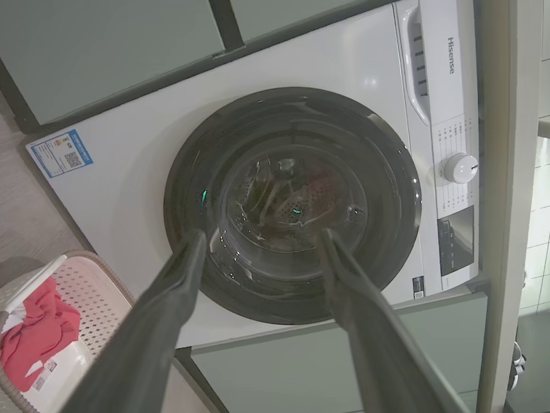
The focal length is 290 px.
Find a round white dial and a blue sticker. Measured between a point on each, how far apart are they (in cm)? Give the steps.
Round white dial: at (460, 171), depth ≈ 52.4 cm
Blue sticker: at (60, 153), depth ≈ 55.3 cm
Offset across the image ≈ 75.3 cm
Depth offset = 55.3 − 52.4 = 2.9 cm
Total distance = √(offset across the image² + depth offset²) = √(75.3² + 2.9²) = 75.4 cm
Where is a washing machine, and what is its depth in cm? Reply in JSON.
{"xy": [306, 140], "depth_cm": 51.2}
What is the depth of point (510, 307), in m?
0.679
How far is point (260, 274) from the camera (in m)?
0.625
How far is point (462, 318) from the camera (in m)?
0.704
